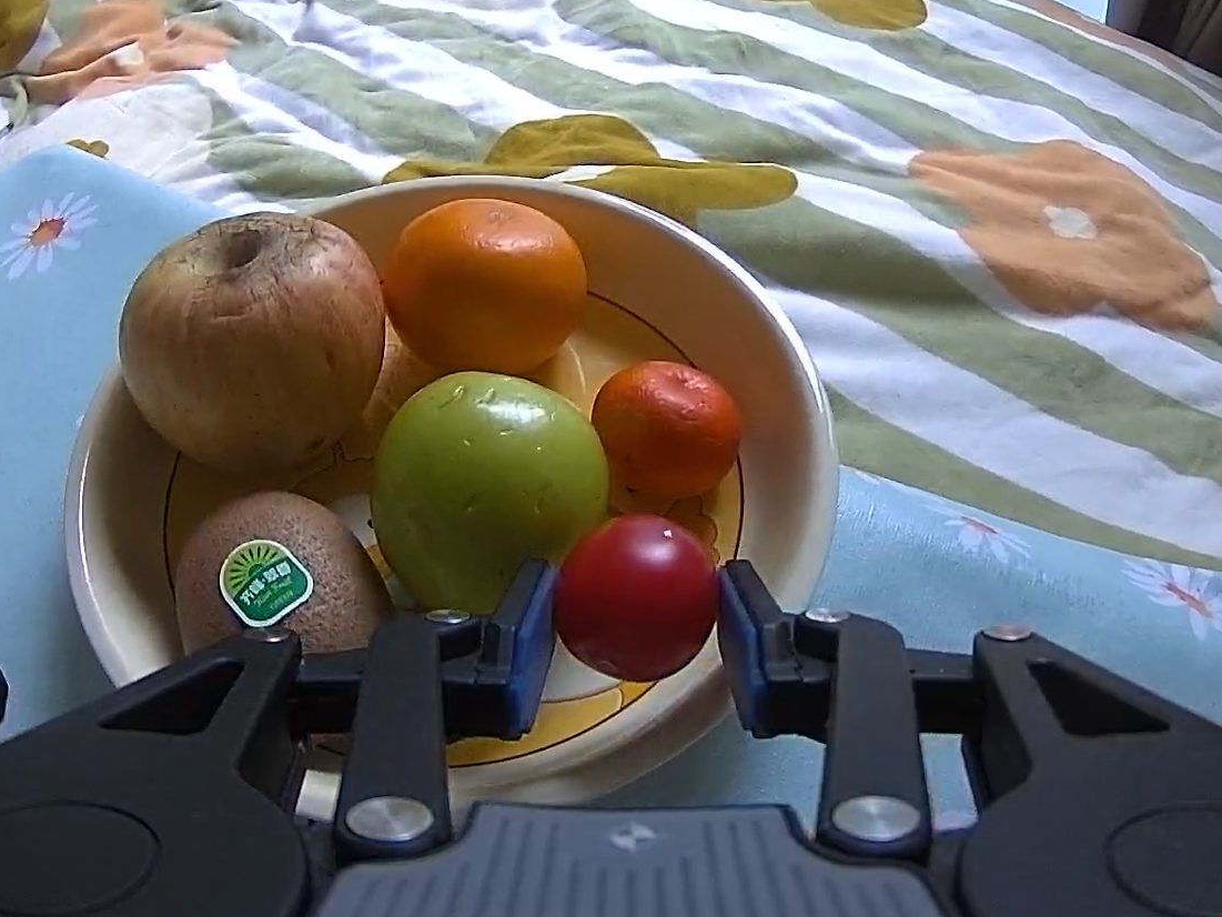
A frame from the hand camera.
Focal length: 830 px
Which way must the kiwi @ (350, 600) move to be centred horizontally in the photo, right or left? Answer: Right.
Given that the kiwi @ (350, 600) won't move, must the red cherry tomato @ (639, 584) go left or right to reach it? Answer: Left.
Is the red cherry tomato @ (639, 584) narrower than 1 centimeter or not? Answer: No.
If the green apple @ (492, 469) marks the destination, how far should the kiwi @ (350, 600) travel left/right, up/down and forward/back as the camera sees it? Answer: Right by 3.0 centimeters, up by 2.8 centimeters, forward by 0.7 centimeters.
